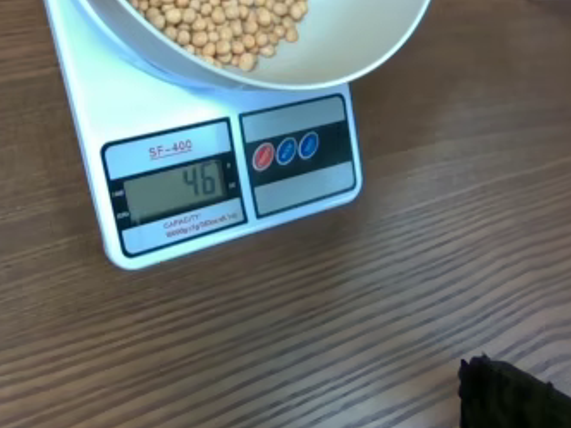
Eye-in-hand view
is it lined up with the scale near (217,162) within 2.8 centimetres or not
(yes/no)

no

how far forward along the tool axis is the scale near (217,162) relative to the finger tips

0.184 metres

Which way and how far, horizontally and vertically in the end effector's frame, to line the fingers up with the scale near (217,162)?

right: 0.001 metres, down: 0.039 metres

